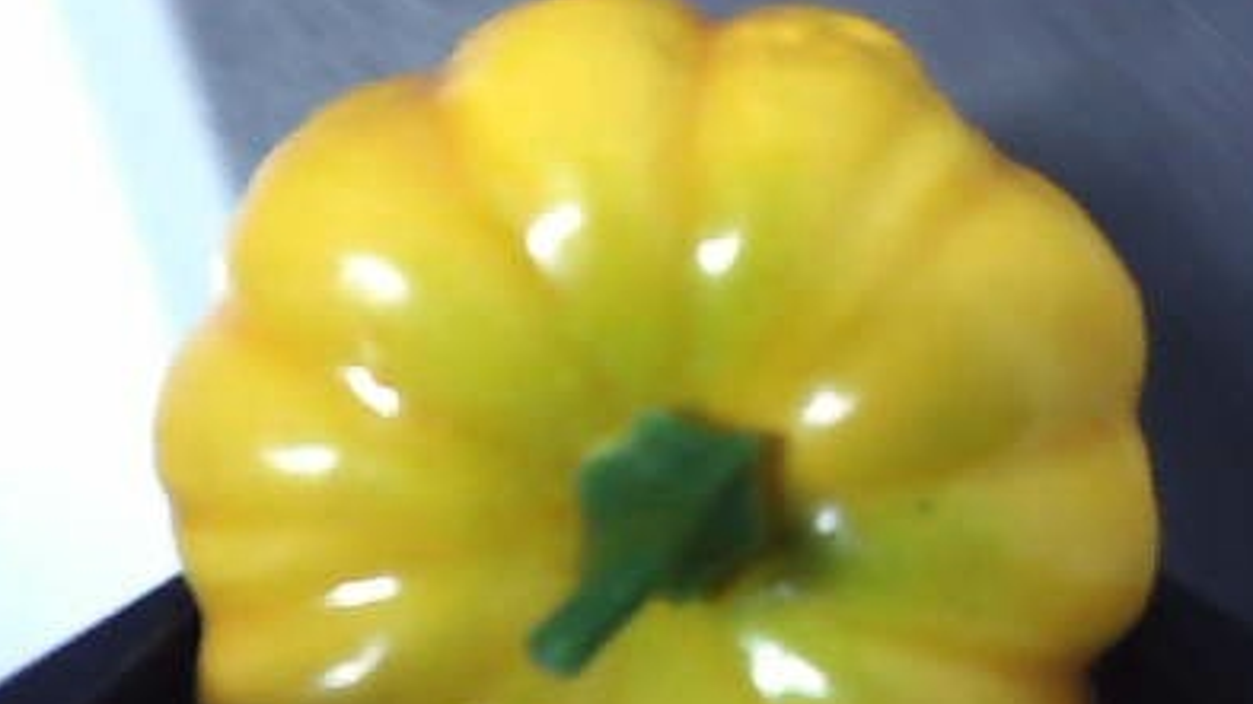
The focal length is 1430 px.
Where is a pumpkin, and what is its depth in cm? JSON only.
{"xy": [667, 488], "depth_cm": 9.3}
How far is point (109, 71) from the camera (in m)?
0.215
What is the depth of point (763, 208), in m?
0.099
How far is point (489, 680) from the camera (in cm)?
9.7
